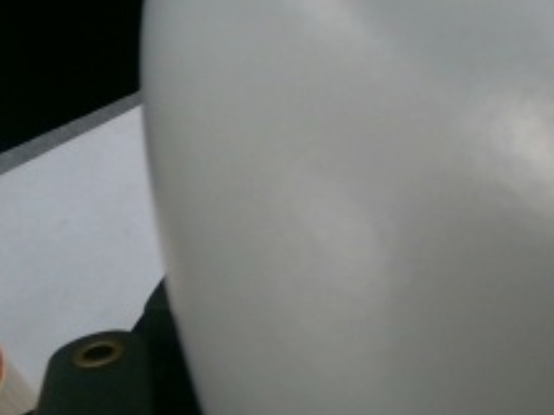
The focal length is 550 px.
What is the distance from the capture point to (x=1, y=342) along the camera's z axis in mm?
375

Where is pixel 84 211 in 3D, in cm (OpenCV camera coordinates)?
(-14.7, 0.3, 45.3)

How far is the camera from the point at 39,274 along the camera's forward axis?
0.411 m

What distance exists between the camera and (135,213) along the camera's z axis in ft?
1.468

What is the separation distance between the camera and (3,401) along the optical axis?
0.744 feet

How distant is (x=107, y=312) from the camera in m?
0.383

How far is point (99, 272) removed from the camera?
409mm

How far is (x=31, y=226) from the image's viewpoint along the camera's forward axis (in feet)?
1.462

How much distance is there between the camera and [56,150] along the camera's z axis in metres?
0.512

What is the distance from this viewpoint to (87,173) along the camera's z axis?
486 mm
